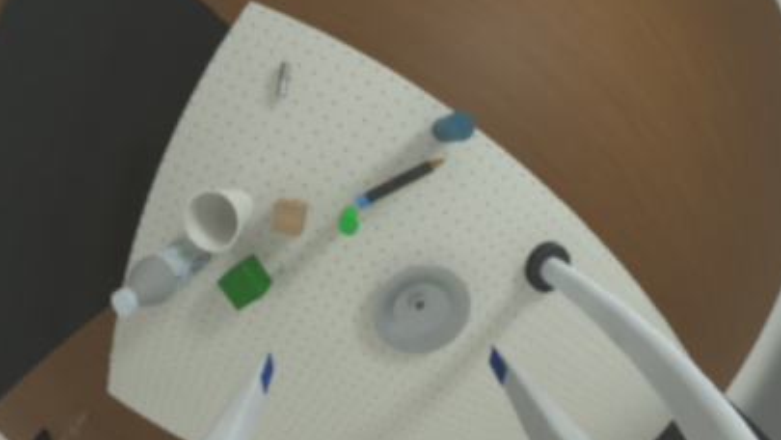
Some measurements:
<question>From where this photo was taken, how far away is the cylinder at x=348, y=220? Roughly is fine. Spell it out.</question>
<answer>Forty-one centimetres</answer>
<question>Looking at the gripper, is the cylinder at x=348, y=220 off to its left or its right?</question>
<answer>Left</answer>
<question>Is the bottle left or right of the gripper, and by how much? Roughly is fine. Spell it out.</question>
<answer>Left twenty-five centimetres</answer>
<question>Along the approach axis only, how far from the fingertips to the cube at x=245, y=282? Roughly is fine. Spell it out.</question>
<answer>Thirty centimetres</answer>
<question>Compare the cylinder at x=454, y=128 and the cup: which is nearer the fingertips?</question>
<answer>The cylinder</answer>
